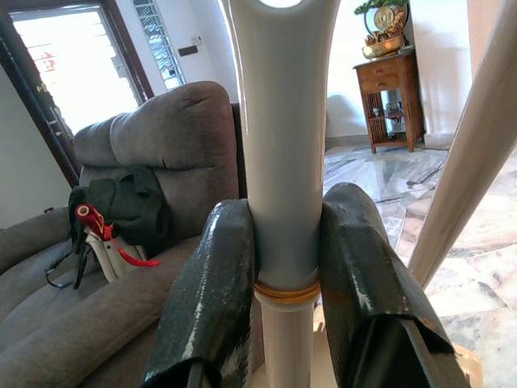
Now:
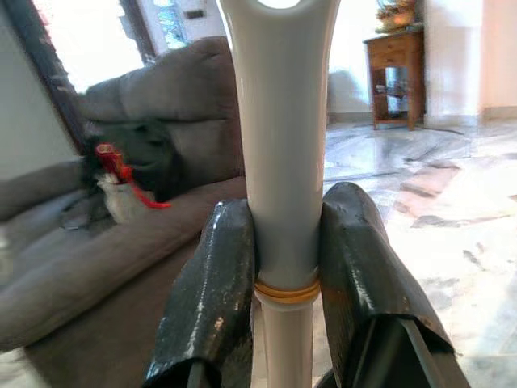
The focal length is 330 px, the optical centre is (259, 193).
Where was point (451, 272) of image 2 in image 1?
[470, 310]
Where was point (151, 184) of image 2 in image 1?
[138, 240]
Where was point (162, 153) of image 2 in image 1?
[149, 206]
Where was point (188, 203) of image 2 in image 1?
[178, 258]
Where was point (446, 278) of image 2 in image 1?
[465, 317]
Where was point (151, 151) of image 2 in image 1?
[138, 203]
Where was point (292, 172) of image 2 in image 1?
moved
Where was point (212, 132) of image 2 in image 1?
[200, 180]
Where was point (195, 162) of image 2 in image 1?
[184, 212]
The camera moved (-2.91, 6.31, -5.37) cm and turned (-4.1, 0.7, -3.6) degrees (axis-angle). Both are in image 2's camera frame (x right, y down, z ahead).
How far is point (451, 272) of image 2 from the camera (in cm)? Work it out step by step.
In image 1: (470, 310)
Lens distortion: small
With the camera's turn undone = (470, 310) rotated by (4.1, -0.7, 3.6) degrees = (453, 296)
Shift in y = 296 - 272 = 24 px
Pixels from centre = 296 - 193 = 103 px
Depth = (focal length * move down - pixels from centre * move ahead) / shift = (330 * 6.31 - 103 * (-5.37)) / 24 = (2082.3 - (-553.11)) / 24 = 2635.41 / 24 = 109.8 cm
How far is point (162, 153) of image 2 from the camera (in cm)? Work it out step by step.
In image 1: (149, 206)
Lens distortion: small
With the camera's turn undone = (149, 206) rotated by (4.1, -0.7, 3.6) degrees = (145, 175)
Shift in y = 175 - 153 = 22 px
Pixels from centre = 175 - 193 = -18 px
Depth = (focal length * move down - pixels from centre * move ahead) / shift = (330 * 6.31 - (-18) * (-5.37)) / 22 = (2082.3 - 96.66) / 22 = 1985.64 / 22 = 90.3 cm
